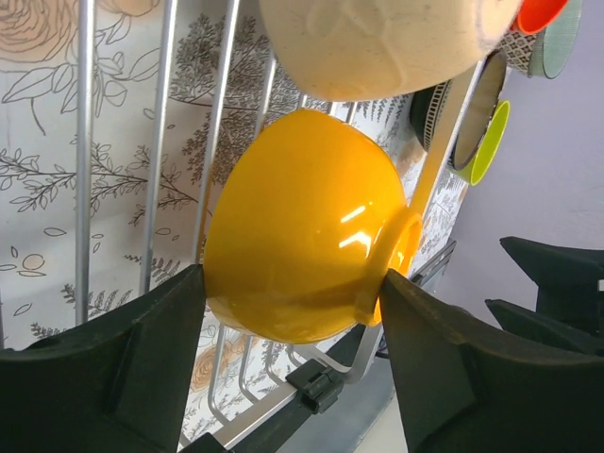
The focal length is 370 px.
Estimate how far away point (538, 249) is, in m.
0.336
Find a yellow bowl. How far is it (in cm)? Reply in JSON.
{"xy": [311, 226], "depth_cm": 12.2}
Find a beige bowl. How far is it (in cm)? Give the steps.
Position in the image: (344, 49)
Edges: (275, 50), (491, 50)
Span in the image = 491 - 275 = 216 px
Actual span: about 7.8 cm
Distance from the camera = focal length * actual span / span in the image = 370 * 7.8 / 216 = 13.4 cm
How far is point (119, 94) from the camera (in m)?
0.146
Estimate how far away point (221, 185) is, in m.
0.209
